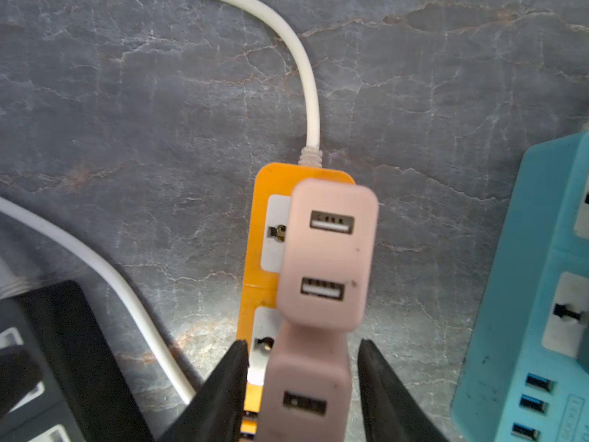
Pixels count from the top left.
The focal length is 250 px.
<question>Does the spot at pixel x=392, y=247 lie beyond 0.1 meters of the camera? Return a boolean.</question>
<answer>true</answer>
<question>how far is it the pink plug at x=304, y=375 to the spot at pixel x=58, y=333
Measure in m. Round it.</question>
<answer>approximately 0.14 meters</answer>
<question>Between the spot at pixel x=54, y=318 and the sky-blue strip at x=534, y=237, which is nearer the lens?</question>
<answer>the sky-blue strip at x=534, y=237</answer>
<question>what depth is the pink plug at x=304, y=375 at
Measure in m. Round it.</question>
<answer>approximately 0.07 meters</answer>
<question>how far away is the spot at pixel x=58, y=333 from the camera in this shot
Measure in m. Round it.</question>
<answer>approximately 0.14 meters</answer>
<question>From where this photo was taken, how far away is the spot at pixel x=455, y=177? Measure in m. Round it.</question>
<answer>approximately 0.14 meters</answer>
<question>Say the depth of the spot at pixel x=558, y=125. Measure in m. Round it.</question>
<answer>approximately 0.14 meters</answer>
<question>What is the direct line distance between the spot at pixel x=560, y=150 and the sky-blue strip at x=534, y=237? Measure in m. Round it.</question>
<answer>approximately 0.04 meters</answer>
